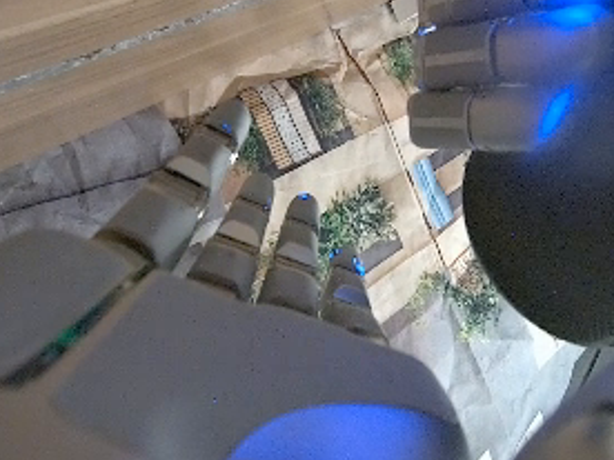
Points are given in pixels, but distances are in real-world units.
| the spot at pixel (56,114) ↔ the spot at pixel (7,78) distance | 13.7 cm. |
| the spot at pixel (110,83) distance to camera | 43.0 cm. |
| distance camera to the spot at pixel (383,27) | 87.0 cm. |
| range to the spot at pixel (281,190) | 70.5 cm. |
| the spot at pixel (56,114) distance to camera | 43.8 cm. |
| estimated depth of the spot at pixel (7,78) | 30.6 cm. |
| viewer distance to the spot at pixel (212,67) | 60.6 cm. |
